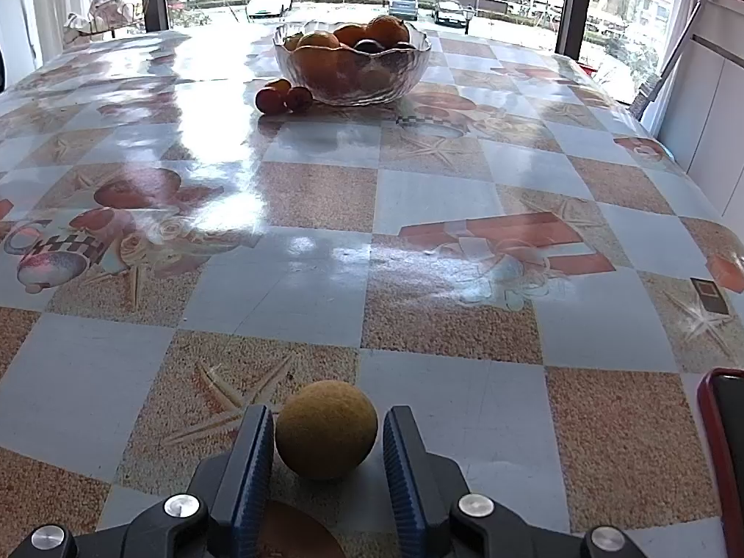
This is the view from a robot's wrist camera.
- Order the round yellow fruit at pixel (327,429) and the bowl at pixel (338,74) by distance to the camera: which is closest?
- The round yellow fruit is closest.
